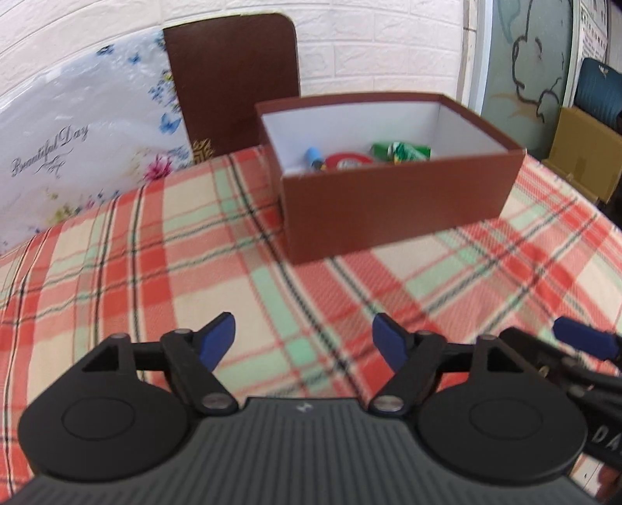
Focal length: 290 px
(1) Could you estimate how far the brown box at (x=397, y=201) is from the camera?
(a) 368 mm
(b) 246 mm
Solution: b
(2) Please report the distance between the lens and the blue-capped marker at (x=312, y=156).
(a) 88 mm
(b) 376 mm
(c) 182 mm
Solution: b
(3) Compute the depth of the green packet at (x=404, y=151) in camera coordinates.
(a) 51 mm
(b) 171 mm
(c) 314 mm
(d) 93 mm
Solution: c
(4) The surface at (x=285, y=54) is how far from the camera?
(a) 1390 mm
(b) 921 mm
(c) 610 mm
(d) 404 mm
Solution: d
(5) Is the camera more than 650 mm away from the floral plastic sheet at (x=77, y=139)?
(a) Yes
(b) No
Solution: b
